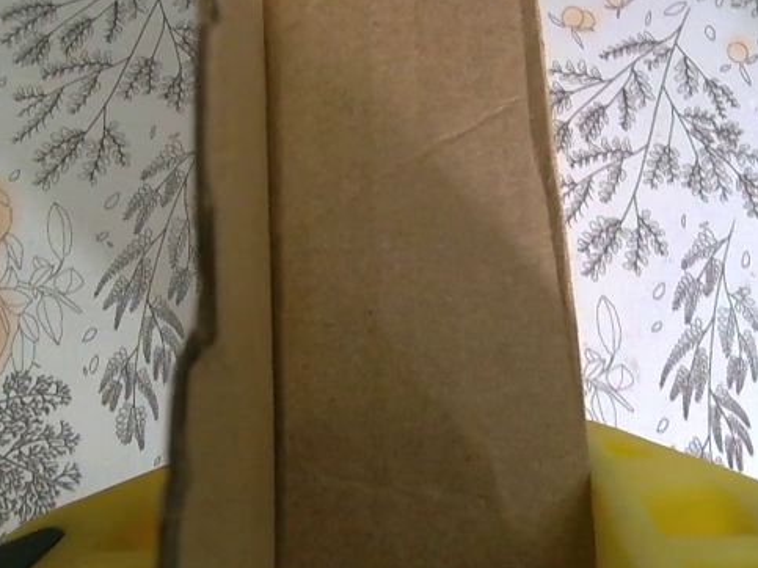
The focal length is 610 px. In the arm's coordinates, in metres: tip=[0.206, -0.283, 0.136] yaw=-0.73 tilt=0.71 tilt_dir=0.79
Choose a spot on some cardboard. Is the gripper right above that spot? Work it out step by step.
Cardboard: at (399, 248)
Where the gripper would land: (431, 456)
Gap right in the image ≈ -0.005 m
Gap up in the image ≈ 0.026 m
Image right, in the arm's axes = (cos(yaw), sin(yaw)) = (cos(-0.73), sin(-0.73)) = (0.745, -0.667)
Image up, in the arm's axes = (-sin(yaw), cos(yaw)) = (0.667, 0.745)
Move = gap right × image right + gap up × image up = -0.005 × (0.745, -0.667) + 0.026 × (0.667, 0.745) = (0.014, 0.023) m
Target = tip + move = (0.206, -0.283) + (0.014, 0.023) = (0.220, -0.260) m
Distance to move = √(0.014² + 0.023²) = 0.027 m
Lined up (within 0.02 m)? 0.027 ≥ 0.02, so no
